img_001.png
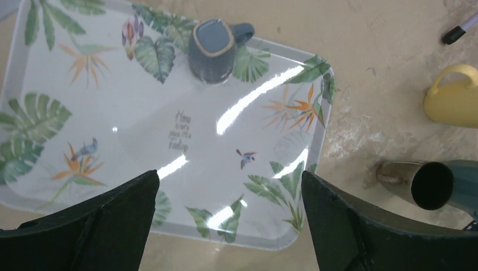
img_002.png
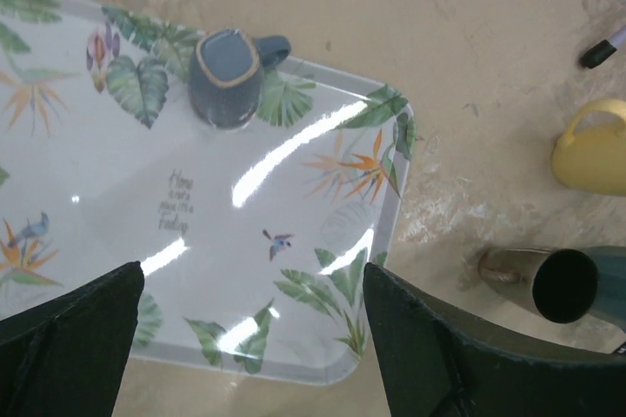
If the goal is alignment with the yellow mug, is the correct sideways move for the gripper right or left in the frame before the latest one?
right
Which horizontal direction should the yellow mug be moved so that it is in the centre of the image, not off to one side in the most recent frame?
left
